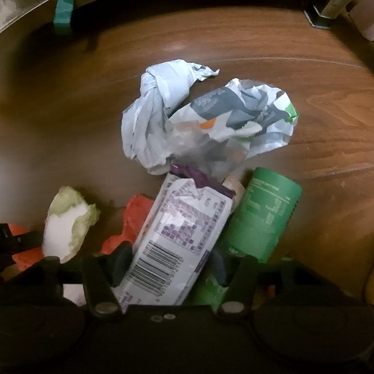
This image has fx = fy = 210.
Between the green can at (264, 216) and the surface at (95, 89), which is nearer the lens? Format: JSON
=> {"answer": "green can at (264, 216)"}
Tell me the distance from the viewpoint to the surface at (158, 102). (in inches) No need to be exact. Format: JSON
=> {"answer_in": 7}
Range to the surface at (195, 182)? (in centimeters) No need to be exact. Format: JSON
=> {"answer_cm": 13}
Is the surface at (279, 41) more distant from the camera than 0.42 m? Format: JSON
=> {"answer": false}
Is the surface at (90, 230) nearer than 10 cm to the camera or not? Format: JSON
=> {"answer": false}
